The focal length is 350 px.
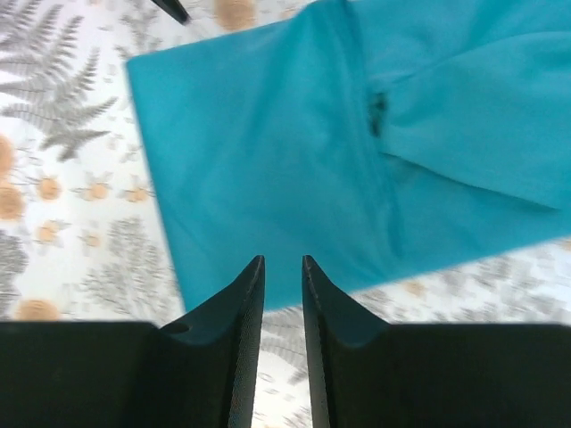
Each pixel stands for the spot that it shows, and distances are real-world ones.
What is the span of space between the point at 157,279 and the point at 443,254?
23.3 cm

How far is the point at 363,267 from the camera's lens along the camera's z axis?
27.4cm

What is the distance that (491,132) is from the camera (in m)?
0.262

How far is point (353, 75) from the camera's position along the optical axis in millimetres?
260

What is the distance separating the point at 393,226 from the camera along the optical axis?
272mm

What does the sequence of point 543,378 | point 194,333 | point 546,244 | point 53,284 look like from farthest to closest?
point 53,284 > point 546,244 > point 194,333 > point 543,378

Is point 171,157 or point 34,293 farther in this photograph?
point 34,293

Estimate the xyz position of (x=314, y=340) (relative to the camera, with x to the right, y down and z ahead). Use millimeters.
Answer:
(9, 38, 109)

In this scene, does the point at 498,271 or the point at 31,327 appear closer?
the point at 31,327

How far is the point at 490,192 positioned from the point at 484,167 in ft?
0.066

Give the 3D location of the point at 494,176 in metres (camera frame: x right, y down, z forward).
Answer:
(0.159, -0.032, 0.264)

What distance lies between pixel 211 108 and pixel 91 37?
0.119 metres

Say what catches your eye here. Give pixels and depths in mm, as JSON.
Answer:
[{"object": "table cover", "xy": [62, 178], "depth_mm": 292}, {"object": "teal t-shirt", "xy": [268, 151], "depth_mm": 272}]

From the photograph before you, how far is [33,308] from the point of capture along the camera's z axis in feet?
0.985

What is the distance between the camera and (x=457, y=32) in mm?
255

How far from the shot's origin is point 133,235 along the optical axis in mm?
291

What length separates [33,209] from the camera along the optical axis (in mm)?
295

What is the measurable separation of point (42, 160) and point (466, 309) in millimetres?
370
